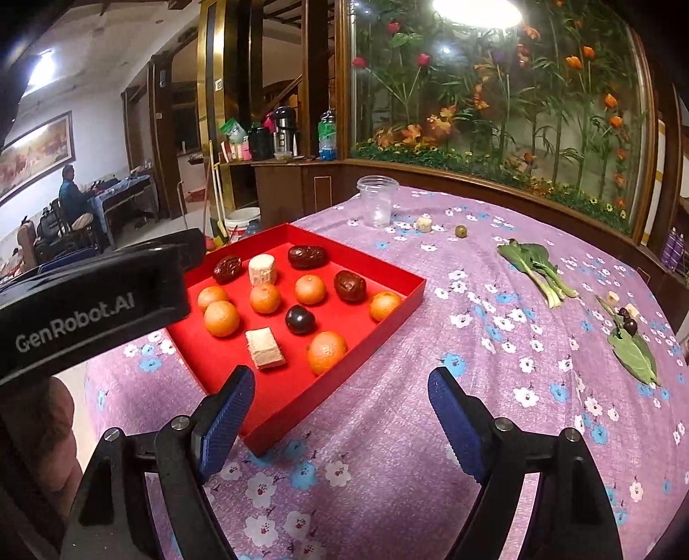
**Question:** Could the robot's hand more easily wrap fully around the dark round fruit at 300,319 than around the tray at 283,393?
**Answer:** Yes

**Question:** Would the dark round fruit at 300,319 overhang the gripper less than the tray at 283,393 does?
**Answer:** Yes

